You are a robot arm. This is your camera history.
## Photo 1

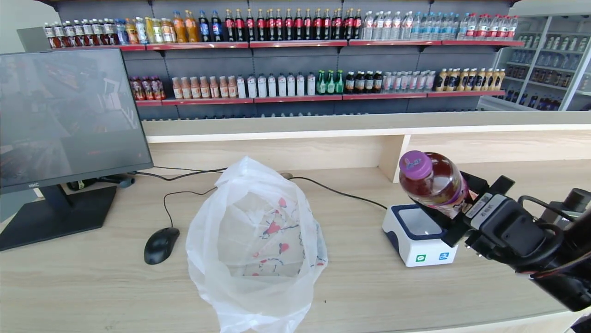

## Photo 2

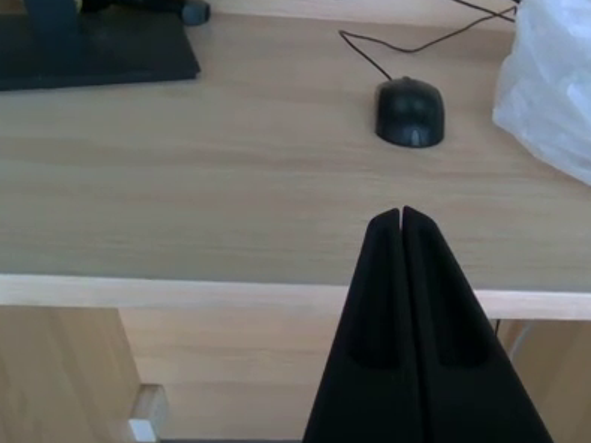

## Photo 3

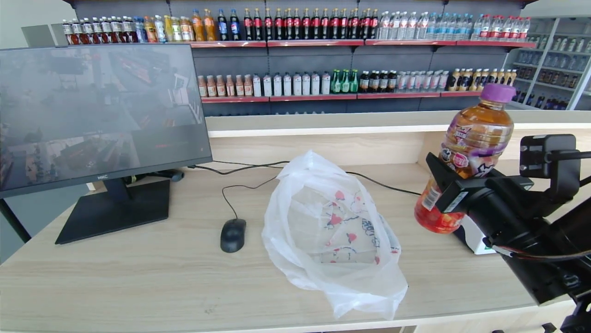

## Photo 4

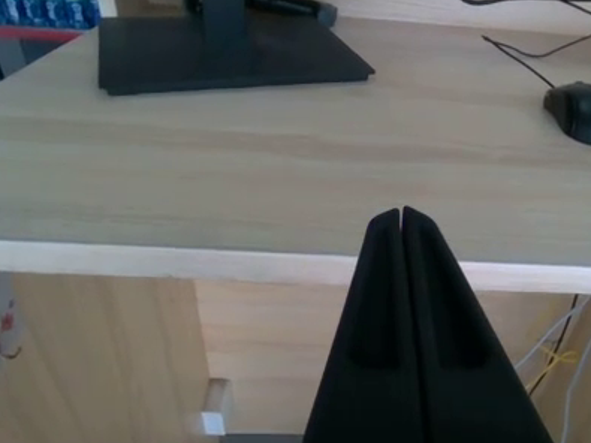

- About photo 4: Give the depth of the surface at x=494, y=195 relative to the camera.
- Approximately 28.4 centimetres
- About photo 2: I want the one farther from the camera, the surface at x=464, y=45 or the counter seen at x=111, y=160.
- The surface at x=464, y=45
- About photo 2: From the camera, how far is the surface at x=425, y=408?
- Approximately 6.5 centimetres
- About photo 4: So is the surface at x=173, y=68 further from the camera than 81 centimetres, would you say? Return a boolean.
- False
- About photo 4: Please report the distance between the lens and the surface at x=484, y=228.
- Approximately 25.5 centimetres
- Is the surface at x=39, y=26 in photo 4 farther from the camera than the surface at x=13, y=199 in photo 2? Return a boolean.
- True
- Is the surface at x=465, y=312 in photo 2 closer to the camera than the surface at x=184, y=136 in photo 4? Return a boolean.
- True
